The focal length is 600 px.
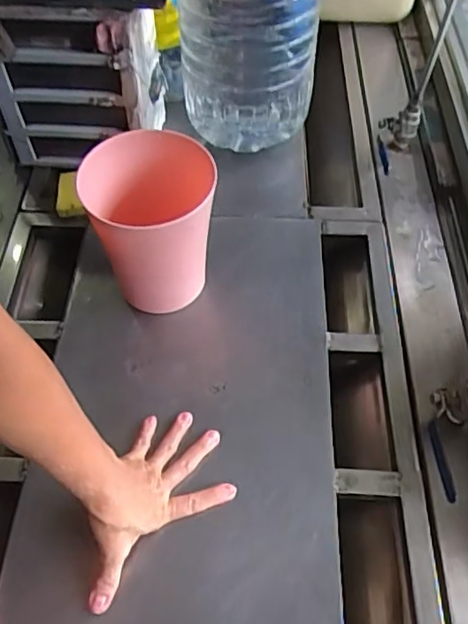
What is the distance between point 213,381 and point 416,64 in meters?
0.805

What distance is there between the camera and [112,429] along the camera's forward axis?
2.243 ft

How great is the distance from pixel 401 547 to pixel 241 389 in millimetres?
237

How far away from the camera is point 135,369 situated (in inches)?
28.89

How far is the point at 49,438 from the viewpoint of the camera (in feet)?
1.551

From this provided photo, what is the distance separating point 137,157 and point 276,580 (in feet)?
1.498

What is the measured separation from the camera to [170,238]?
0.607 meters

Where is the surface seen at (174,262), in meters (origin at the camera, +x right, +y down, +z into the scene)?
(-0.063, -0.052, 0.633)

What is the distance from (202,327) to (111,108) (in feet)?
1.092

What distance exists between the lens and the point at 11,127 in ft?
2.833

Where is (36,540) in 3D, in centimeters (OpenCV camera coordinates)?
(-20.3, 23.4, 63.5)

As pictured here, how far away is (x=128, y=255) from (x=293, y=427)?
0.268 meters

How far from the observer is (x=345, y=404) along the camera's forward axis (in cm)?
82.9

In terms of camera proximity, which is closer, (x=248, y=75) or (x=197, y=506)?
(x=197, y=506)

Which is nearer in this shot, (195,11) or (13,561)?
(13,561)

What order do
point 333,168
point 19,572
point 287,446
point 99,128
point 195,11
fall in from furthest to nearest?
point 333,168, point 99,128, point 195,11, point 287,446, point 19,572

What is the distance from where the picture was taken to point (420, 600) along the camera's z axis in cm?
59.8

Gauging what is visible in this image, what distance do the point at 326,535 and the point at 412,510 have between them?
9.6cm

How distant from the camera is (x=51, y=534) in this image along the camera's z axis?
0.638 m

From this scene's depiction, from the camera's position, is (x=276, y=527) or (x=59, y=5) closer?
(x=276, y=527)

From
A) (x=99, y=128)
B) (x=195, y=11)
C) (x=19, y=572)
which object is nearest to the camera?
(x=19, y=572)

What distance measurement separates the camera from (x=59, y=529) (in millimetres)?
643

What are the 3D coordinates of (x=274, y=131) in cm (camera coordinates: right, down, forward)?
(6.9, -30.7, 100.8)
